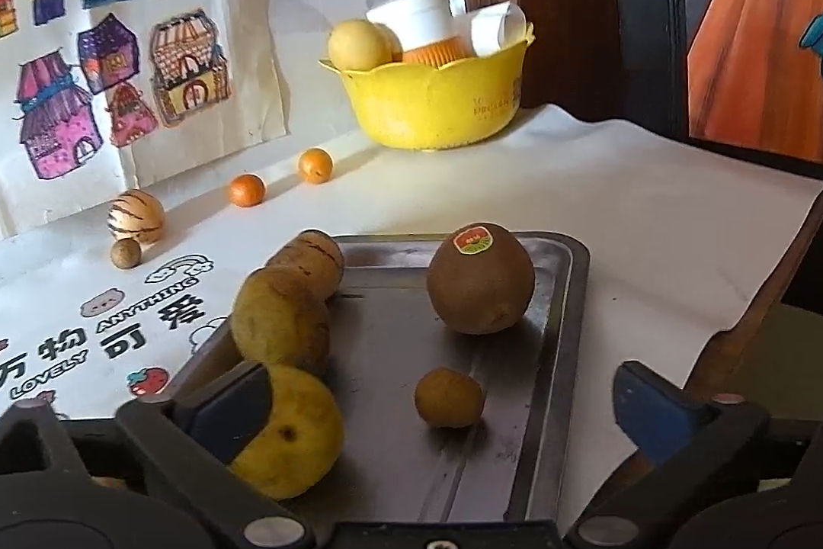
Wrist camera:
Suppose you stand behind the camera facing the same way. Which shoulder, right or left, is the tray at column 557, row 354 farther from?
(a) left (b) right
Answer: a
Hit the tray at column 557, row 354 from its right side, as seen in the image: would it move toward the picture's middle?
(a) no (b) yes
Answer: b
